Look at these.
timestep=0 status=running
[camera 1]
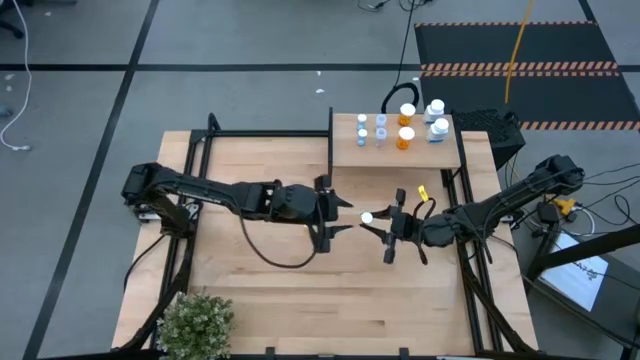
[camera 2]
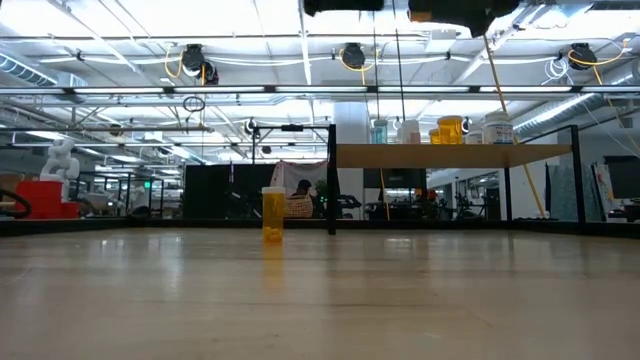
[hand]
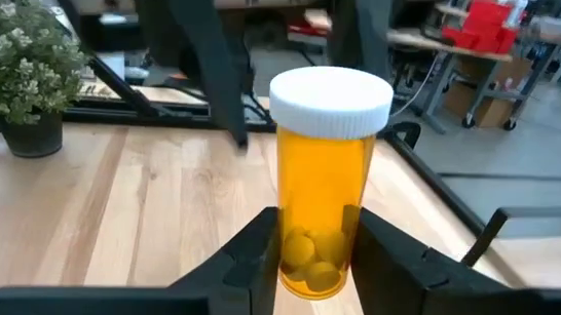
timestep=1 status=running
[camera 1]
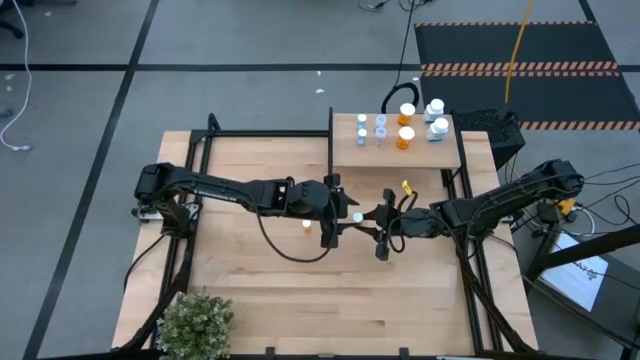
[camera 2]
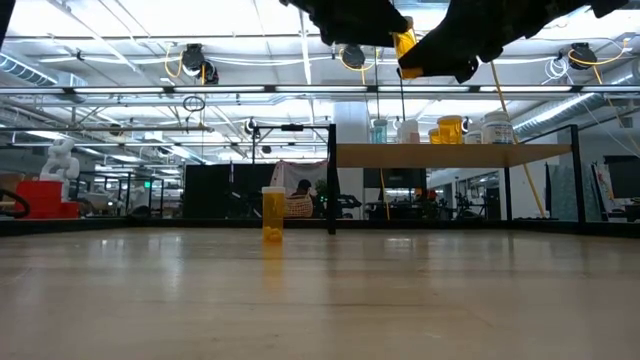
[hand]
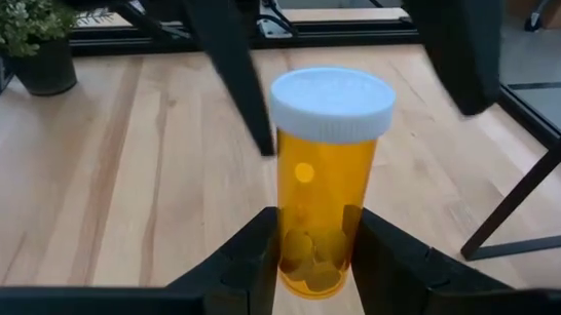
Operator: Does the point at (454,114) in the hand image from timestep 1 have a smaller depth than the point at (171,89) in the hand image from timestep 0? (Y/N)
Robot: Y
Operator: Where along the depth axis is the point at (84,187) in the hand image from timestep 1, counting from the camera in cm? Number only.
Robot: 34.8
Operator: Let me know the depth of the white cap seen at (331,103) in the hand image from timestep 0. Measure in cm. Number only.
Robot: 6.5
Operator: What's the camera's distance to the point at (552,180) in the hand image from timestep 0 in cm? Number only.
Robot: 266.8
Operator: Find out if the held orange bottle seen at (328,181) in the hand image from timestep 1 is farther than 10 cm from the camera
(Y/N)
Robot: N
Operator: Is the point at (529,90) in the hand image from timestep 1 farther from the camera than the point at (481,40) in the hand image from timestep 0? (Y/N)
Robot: N
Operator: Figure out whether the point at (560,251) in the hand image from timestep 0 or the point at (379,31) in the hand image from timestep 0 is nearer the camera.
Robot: point at (379,31) in the hand image from timestep 0
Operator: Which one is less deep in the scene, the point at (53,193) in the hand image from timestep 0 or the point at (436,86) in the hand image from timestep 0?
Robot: point at (53,193) in the hand image from timestep 0
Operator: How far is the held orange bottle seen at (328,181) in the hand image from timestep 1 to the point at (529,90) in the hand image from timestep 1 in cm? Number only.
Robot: 268.7
